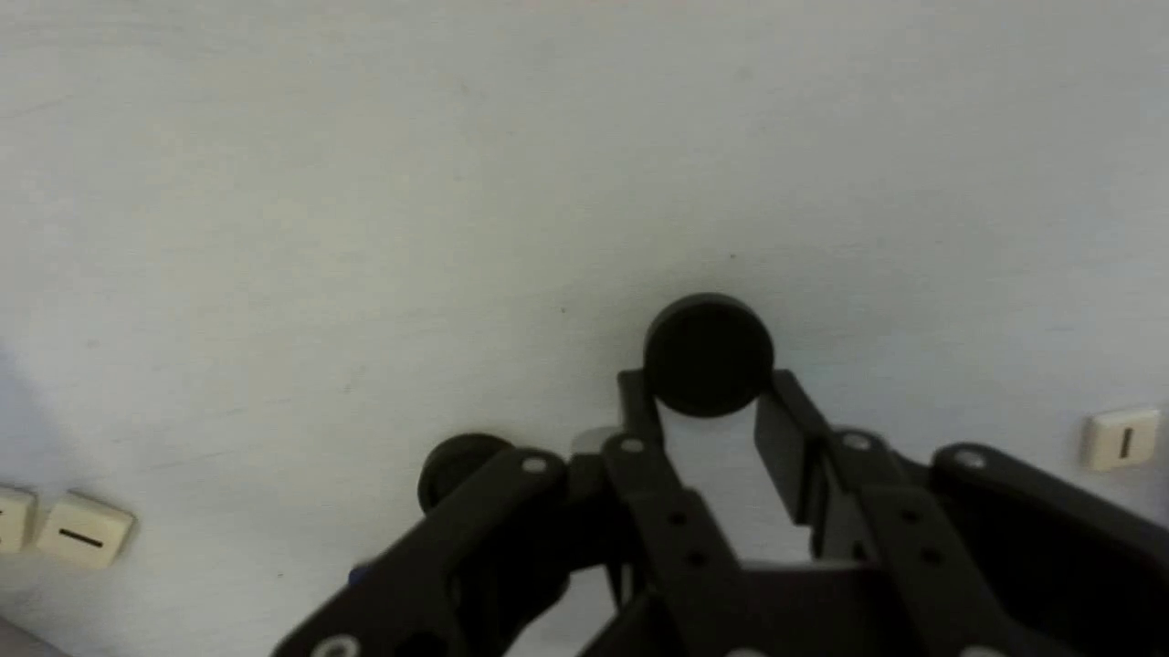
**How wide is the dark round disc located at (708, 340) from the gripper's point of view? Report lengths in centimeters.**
3.2 centimeters

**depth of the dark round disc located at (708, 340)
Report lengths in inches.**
6.5 inches

